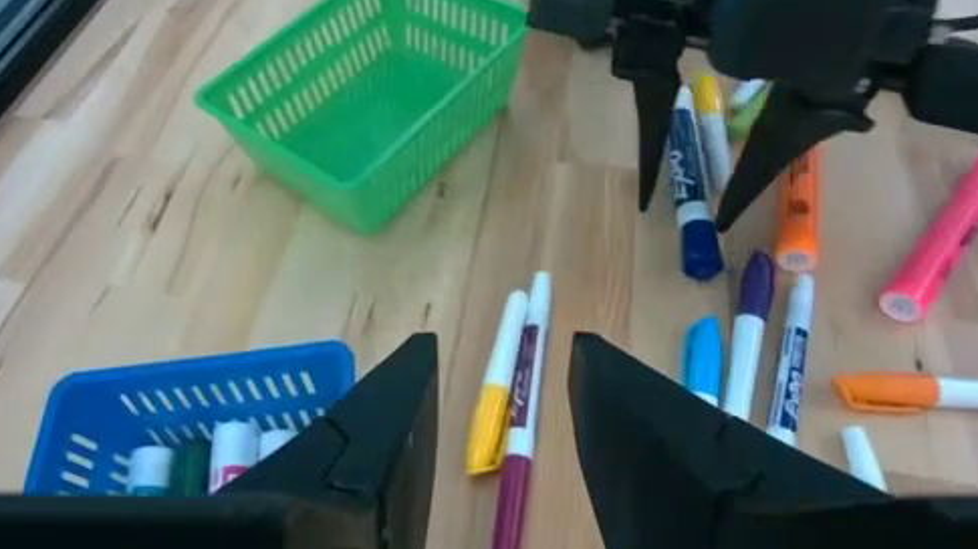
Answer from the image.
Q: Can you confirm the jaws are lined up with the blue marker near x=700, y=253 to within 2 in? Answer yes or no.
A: no
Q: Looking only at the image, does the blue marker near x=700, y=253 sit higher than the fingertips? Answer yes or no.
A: Yes.
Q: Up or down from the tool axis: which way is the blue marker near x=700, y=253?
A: In the gripper frame, the vertical direction toward the blue marker near x=700, y=253 is down.
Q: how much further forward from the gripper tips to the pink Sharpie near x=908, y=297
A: Counting only the direction the gripper points, the pink Sharpie near x=908, y=297 is ahead of the jaw tips by 16.2 cm.
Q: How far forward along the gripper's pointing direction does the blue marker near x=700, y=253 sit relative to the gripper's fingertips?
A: For the fingertips to be even with the blue marker near x=700, y=253, the arm must advance 18.6 cm.
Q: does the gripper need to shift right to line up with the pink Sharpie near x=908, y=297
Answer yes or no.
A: yes
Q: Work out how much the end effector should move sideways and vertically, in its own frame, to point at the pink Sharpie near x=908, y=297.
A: Aligning the claw with the pink Sharpie near x=908, y=297 in the end effector's frame takes 18.9 cm to the right and 5.9 cm down.
